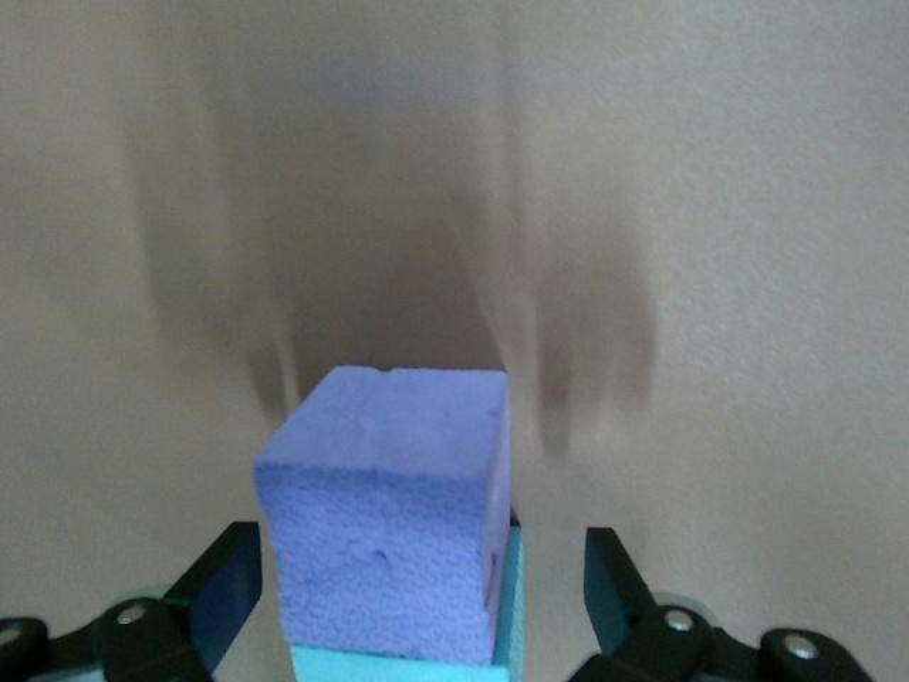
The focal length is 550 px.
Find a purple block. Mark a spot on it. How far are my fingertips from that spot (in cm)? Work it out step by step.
Where the fingertips would meet: at (424, 555), depth: about 16.4 cm
Purple block: at (391, 498), depth: about 12.4 cm
Forward = object depth - fingertip depth = 12.4 - 16.4 = -4.0 cm
Right of the fingertips: about -0.5 cm
Down from the fingertips: about -2.8 cm
Total distance = sqrt(forward^2 + right^2 + down^2) = sqrt((-4.0)^2 + (-0.5)^2 + (-2.8)^2) = 4.9 cm
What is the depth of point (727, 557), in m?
0.180
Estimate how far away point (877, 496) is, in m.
0.163
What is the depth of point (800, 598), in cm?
18.0
